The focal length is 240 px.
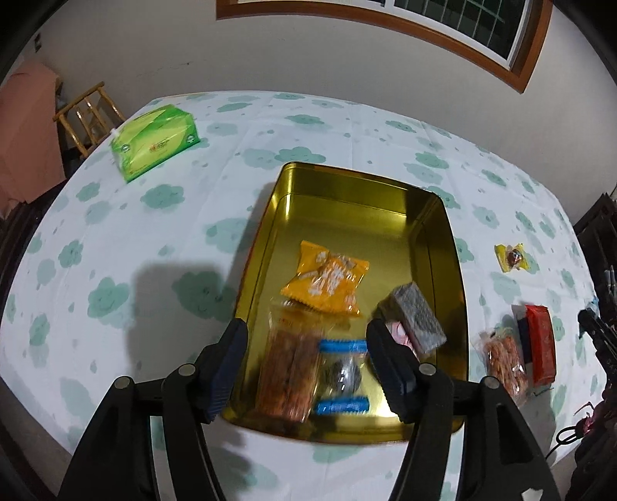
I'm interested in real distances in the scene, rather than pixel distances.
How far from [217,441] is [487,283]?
0.333 m

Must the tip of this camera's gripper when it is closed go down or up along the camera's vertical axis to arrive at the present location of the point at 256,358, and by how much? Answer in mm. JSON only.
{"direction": "down", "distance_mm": 44}

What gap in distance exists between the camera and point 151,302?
0.626 feet

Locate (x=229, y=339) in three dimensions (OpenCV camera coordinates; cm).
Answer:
(-3.2, 3.2, 9.2)

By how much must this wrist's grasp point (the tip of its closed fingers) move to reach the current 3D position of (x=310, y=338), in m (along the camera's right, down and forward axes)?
(0.002, 0.023, 0.042)

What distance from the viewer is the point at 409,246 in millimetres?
249

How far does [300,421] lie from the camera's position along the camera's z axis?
0.141 m

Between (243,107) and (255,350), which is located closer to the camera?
(255,350)

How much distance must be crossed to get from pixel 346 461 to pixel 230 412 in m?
0.102

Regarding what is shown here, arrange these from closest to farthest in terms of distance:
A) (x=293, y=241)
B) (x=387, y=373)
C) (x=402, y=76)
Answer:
(x=387, y=373), (x=293, y=241), (x=402, y=76)

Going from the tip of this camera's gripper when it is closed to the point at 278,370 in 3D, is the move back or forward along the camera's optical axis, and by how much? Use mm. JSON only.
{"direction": "forward", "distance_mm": 29}

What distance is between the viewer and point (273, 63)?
817mm

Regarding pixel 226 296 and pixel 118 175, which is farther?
pixel 118 175

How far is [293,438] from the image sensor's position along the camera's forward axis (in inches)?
4.44

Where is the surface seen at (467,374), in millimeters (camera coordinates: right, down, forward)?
(120, 84, 134)

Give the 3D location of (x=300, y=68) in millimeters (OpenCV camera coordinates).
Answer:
(-30, -899, 831)

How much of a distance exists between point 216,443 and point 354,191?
10.87 inches

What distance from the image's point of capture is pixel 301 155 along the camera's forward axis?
31.2 cm

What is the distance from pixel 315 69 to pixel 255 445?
4.083ft

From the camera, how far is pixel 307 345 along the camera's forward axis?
16.9 cm

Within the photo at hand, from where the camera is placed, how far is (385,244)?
247 millimetres

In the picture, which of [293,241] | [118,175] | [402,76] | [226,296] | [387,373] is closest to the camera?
[387,373]

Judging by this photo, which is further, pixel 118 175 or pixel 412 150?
pixel 412 150

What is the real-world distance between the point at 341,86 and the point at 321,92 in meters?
0.101

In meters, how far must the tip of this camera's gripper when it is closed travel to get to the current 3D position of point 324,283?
0.062

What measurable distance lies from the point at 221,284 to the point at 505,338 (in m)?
0.304

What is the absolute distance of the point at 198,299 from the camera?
0.199 m
